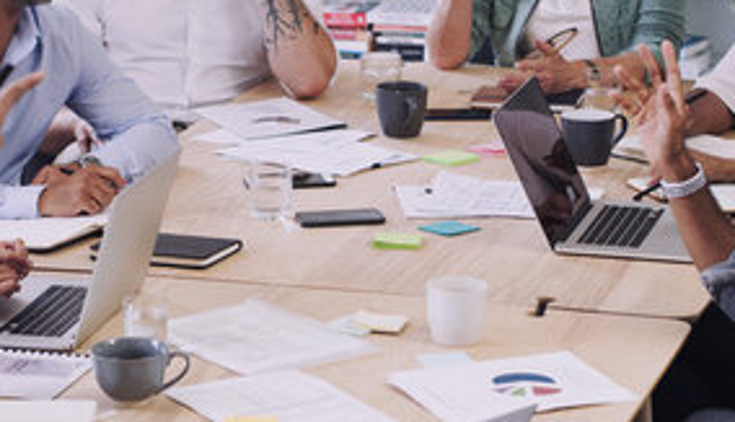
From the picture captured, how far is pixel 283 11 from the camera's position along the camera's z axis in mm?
4159

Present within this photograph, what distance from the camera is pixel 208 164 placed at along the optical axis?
3691 millimetres

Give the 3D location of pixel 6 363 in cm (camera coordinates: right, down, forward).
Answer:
(-48, 20, 256)

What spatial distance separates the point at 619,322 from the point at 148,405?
0.75 meters

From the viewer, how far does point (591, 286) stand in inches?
117

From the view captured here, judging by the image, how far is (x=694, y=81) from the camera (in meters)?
4.25

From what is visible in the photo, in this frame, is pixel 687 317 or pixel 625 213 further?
pixel 625 213

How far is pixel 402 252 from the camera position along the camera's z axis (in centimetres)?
317

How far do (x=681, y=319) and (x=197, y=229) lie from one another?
86 centimetres

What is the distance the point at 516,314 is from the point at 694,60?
2.48m

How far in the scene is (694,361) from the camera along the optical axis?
3.40m

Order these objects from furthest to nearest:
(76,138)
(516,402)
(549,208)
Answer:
(76,138)
(549,208)
(516,402)

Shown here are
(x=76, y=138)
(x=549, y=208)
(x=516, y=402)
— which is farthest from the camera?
(x=76, y=138)

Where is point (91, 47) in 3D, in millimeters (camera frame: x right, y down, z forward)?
(-543, -321, 3799)

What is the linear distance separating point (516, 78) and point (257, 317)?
5.15ft

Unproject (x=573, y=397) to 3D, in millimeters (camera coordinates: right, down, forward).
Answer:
(262, 238, 2493)

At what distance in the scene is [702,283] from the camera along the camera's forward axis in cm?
288

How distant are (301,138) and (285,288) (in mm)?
962

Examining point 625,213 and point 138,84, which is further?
point 138,84

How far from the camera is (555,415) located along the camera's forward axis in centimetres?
244

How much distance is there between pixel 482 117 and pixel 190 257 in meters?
1.15

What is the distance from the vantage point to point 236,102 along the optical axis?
13.8 feet

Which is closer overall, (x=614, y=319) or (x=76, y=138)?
(x=614, y=319)
